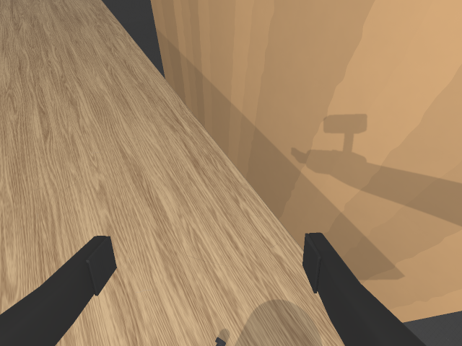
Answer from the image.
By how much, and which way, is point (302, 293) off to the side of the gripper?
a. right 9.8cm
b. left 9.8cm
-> a. right 9.8cm
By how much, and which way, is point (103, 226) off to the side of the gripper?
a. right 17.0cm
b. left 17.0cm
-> b. left 17.0cm
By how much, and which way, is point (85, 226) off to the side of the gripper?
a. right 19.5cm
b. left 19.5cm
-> b. left 19.5cm
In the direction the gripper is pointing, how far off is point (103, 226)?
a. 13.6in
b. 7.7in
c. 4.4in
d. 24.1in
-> b. 7.7in
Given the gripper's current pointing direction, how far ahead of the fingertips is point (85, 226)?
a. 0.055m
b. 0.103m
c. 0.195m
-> c. 0.195m
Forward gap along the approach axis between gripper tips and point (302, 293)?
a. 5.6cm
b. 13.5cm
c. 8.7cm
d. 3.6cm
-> b. 13.5cm
